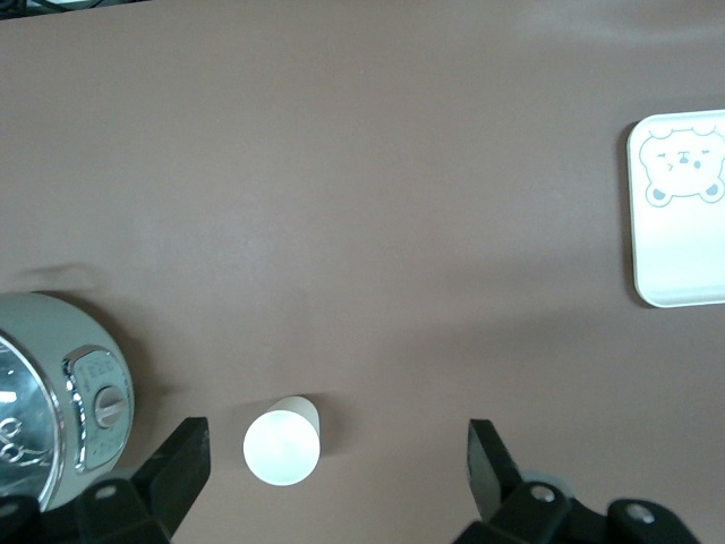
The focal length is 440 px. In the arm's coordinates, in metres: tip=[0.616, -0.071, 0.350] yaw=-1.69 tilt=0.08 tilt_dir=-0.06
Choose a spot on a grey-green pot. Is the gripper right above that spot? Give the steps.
Grey-green pot: at (57, 397)
Spot straight below the gripper: (359, 328)
Gap right in the picture ≈ -0.267 m
Gap up in the picture ≈ -0.041 m
Picture right, in the arm's axes = (cos(yaw), sin(yaw)) = (cos(-1.69), sin(-1.69)) = (-0.119, -0.993)
Picture up, in the arm's axes = (-sin(yaw), cos(yaw)) = (0.993, -0.119)
Move = gap right * picture right + gap up * picture up = -0.267 * (-0.119, -0.993) + (-0.041) * (0.993, -0.119) = (-0.009, 0.270) m
New position = tip + move = (0.616, -0.071) + (-0.009, 0.270) = (0.607, 0.199) m
Distance to move = sqrt((-0.009)^2 + 0.270^2) = 0.270 m
Lined up (within 0.02 m)? 0.270 >= 0.02, so no
